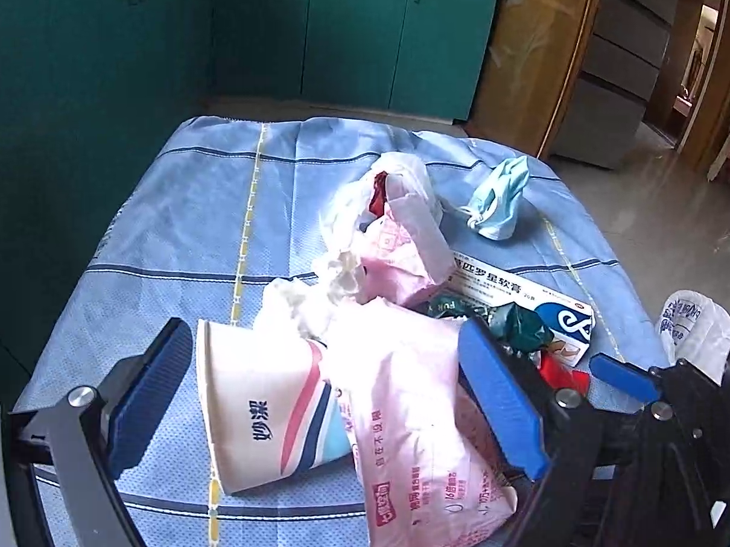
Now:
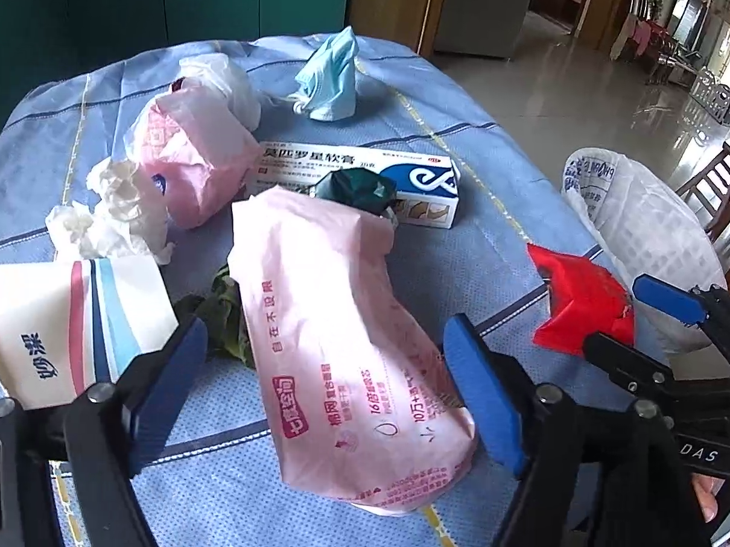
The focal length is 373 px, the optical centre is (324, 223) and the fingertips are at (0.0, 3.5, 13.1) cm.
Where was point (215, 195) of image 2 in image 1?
[412, 300]
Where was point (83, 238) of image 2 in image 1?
[300, 315]
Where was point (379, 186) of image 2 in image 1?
[541, 329]
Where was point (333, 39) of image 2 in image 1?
[508, 162]
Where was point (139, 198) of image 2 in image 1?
[357, 291]
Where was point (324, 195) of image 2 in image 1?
[499, 325]
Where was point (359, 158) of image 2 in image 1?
[524, 289]
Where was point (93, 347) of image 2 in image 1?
[311, 422]
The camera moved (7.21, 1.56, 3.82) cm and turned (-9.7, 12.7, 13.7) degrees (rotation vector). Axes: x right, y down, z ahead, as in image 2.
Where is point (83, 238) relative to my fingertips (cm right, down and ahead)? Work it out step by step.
Same point in image 1: (300, 315)
Lens distortion: too large to triangulate
Depth by eye ≈ 15.5 cm
Right of the camera ≈ -11.8 cm
Down from the camera ≈ 0.8 cm
From the fingertips = (right, down, depth) − fingertips = (-11.8, 0.8, 15.5) − (0.0, 3.5, 13.1) = (-11.8, -2.7, 2.4) cm
Between the fingers? no
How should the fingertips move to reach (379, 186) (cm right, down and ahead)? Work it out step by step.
Same point in image 1: (541, 329)
Lens distortion: too large to triangulate
Depth by eye ≈ 18.7 cm
Right of the camera = (x − centre x) × depth ÷ focal length = (379 − 324) × 18.7 ÷ 373 = 2.8 cm
Down from the camera = (y − centre y) × depth ÷ focal length = (186 − 223) × 18.7 ÷ 373 = -1.9 cm
From the fingertips = (right, down, depth) − fingertips = (2.8, -1.9, 18.7) − (0.0, 3.5, 13.1) = (2.8, -5.4, 5.6) cm
Between the fingers? no
